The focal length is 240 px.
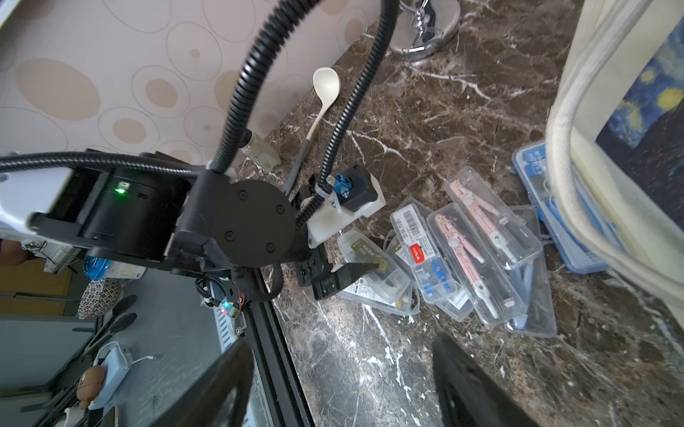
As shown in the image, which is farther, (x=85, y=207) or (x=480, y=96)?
(x=480, y=96)

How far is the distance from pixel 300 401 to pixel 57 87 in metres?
0.673

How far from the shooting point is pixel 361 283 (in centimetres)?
35.2

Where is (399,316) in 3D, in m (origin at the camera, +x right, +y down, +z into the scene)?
(0.081, 0.135, 0.330)

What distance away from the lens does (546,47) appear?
14.51 inches

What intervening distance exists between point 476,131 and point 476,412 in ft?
1.285

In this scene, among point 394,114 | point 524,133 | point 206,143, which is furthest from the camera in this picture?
point 206,143

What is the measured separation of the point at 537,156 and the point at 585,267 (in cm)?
13.4

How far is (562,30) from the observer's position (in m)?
0.366

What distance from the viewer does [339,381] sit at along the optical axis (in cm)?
33.7

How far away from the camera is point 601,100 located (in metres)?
0.218

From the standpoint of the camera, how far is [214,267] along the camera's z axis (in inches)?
8.49

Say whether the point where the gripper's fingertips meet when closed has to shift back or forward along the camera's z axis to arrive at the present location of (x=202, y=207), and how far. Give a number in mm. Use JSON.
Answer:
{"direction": "forward", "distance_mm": 53}

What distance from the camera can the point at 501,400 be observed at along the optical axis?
62mm

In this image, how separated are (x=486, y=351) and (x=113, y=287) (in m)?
0.875

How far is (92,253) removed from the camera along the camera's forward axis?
0.172 meters

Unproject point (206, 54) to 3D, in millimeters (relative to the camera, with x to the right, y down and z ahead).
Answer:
(-296, -323, 525)

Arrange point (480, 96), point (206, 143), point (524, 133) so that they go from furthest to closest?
1. point (206, 143)
2. point (480, 96)
3. point (524, 133)

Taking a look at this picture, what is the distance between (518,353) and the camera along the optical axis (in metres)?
0.259

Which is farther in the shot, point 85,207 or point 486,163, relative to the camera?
point 486,163

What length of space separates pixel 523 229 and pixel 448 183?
11.2 cm

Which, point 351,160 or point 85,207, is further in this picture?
point 351,160

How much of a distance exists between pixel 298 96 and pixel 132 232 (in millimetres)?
603

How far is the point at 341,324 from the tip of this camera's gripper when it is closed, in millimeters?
290

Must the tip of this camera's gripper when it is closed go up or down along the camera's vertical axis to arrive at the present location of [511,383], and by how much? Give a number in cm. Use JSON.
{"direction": "down", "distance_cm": 11.9}

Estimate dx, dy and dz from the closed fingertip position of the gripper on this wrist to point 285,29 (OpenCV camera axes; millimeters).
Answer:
(-25, -124, 8)

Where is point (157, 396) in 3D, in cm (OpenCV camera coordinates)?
(-37.4, 35.2, 48.8)
